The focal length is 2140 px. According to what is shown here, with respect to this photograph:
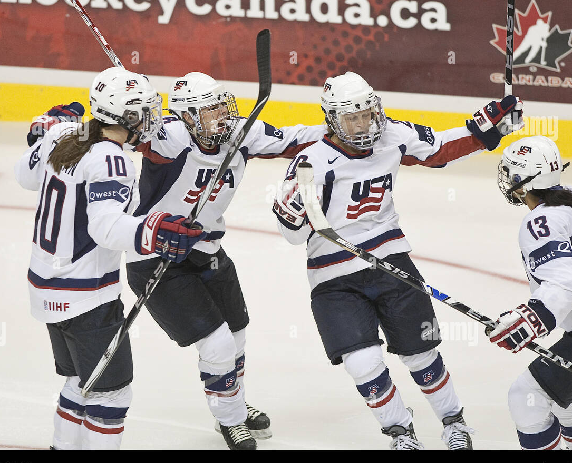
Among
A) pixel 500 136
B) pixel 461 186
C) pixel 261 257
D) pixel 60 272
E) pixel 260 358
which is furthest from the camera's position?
pixel 461 186

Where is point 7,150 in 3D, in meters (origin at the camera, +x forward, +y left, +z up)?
(15.61, 2.03, 0.59)

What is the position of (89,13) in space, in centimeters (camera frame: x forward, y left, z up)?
(1622, 148, 165)

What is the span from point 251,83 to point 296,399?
24.8 ft

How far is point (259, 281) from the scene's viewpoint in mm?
11260

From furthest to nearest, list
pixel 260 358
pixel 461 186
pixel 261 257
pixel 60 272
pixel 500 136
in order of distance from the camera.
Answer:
pixel 461 186, pixel 261 257, pixel 260 358, pixel 500 136, pixel 60 272

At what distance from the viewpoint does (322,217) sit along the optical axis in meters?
7.00

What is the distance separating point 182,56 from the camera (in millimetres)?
16246

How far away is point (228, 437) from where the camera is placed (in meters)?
7.79

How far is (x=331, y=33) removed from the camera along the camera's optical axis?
51.4 feet

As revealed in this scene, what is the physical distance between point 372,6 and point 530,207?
8.57 metres

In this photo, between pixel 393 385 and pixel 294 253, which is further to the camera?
pixel 294 253

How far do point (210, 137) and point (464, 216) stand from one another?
6041 mm

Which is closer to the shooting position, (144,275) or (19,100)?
(144,275)

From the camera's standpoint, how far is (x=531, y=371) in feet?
22.2

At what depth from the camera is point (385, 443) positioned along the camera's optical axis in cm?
784

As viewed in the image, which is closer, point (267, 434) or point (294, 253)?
point (267, 434)

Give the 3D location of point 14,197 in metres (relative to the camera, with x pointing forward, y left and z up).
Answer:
(13.85, 1.75, 0.22)

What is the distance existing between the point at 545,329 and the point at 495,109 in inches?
57.7

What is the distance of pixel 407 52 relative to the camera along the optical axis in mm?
15498

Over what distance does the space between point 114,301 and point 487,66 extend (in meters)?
8.83

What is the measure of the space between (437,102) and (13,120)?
3.55 metres

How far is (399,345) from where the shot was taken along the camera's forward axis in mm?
7430
